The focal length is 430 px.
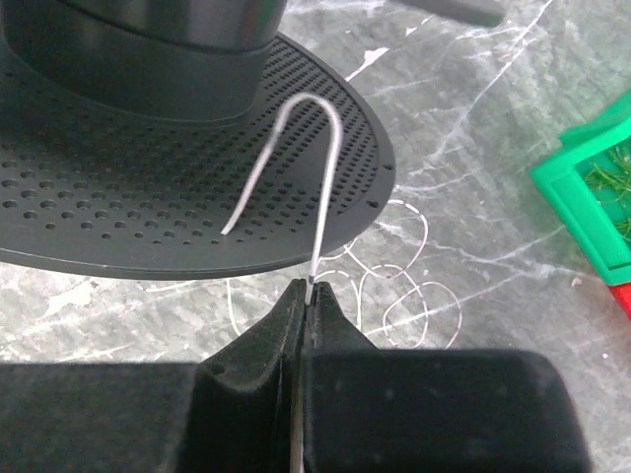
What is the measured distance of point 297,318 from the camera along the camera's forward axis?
104 millimetres

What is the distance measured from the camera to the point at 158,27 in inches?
4.49

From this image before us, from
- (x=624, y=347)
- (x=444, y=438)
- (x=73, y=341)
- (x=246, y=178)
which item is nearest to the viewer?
(x=444, y=438)

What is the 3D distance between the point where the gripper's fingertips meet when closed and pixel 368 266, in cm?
20.2

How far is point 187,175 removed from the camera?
12.0 cm

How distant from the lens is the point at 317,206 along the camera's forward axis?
0.13 metres

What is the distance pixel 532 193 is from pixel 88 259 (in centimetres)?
36.2

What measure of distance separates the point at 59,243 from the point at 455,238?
31.7cm

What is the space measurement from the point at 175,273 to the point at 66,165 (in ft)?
0.13

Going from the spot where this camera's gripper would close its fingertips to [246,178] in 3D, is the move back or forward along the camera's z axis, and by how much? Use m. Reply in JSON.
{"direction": "back", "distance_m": 0.022}

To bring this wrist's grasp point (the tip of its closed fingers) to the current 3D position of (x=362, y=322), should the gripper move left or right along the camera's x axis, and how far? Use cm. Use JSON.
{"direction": "right", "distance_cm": 4.0}

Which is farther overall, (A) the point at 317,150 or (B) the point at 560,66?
(B) the point at 560,66

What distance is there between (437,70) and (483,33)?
0.05 m

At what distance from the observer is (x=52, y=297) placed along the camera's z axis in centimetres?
31.8

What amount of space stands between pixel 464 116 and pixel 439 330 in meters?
0.18

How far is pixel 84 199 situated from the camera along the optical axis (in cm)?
9.7

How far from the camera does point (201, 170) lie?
0.397 ft

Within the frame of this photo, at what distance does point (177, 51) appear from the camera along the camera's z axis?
12.0 centimetres

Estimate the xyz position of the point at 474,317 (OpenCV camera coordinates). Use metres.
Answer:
(0.136, 0.069, 0.362)

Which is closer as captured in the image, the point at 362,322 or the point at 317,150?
the point at 317,150

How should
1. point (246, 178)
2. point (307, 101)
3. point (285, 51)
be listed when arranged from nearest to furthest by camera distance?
point (246, 178)
point (307, 101)
point (285, 51)

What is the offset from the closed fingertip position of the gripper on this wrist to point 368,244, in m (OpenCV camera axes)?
(0.044, -0.011, 0.196)

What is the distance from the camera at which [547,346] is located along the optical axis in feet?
1.22

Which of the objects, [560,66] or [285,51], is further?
[560,66]

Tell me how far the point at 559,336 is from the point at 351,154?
31.7 cm

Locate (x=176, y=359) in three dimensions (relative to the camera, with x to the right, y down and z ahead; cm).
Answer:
(-10.7, 9.5, 33.3)

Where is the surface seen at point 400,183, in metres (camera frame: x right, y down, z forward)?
(0.069, -0.043, 0.345)
